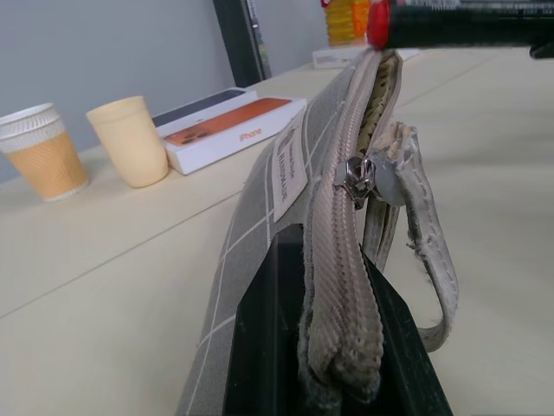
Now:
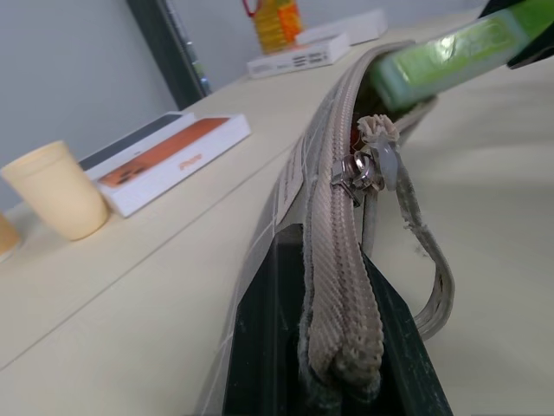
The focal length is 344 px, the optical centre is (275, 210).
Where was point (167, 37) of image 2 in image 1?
[239, 16]
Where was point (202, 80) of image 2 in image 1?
[265, 63]
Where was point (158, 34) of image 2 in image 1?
[231, 12]
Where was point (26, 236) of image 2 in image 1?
[92, 178]
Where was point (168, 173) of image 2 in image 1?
[228, 142]
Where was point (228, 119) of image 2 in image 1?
[290, 101]
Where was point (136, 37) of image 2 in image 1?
[209, 13]
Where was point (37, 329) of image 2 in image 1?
[103, 254]
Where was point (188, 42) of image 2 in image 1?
[254, 25]
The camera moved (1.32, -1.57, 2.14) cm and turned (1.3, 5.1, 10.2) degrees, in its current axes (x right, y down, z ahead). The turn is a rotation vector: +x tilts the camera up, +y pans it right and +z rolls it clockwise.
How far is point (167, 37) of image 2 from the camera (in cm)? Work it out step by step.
Same point in image 1: (239, 16)
Lens distortion: small
Without the rotation = (239, 16) rotated by (-1.3, -5.1, -10.2) degrees = (175, 35)
Disparity in x = 175 - 167 = 8 px, too small to triangulate
Depth: about 82.5 cm
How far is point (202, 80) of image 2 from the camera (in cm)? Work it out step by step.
Same point in image 1: (265, 63)
Lens distortion: small
Without the rotation = (265, 63) rotated by (-1.3, -5.1, -10.2) degrees = (209, 78)
Disparity in x = 209 - 202 = 7 px, too small to triangulate
Depth: about 89.2 cm
